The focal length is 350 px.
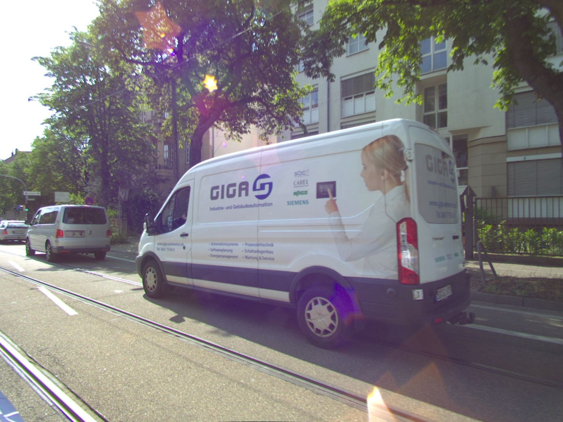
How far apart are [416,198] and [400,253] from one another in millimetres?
531

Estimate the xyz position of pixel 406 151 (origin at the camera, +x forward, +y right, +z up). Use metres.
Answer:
(3.48, 1.22, 0.57)

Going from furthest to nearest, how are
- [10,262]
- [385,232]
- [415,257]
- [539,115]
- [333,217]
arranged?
1. [539,115]
2. [10,262]
3. [333,217]
4. [385,232]
5. [415,257]

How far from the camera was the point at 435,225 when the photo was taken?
3376 mm

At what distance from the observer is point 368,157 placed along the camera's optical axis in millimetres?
3749

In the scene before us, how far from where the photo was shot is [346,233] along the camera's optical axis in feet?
12.6

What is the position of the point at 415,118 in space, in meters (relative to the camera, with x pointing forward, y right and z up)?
(3.44, 1.28, 0.86)

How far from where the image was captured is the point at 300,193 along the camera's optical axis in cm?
421

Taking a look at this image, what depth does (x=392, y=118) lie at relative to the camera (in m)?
3.62

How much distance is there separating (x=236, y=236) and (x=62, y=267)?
8.66m

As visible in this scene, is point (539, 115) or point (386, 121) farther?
point (539, 115)

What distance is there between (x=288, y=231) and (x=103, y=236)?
396 inches

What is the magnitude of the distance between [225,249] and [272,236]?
896 mm

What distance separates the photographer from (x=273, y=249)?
14.5 feet

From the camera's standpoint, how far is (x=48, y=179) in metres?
42.0

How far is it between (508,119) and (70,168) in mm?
46412

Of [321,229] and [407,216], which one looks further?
[321,229]

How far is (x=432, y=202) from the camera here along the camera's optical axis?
11.1 ft

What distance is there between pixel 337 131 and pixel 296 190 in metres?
0.82

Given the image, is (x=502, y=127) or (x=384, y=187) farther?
(x=502, y=127)

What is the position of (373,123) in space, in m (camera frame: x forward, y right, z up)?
(3.74, 0.97, 0.90)

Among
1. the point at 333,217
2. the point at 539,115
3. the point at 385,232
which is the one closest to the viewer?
the point at 385,232

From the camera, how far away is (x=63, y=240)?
11.2 meters
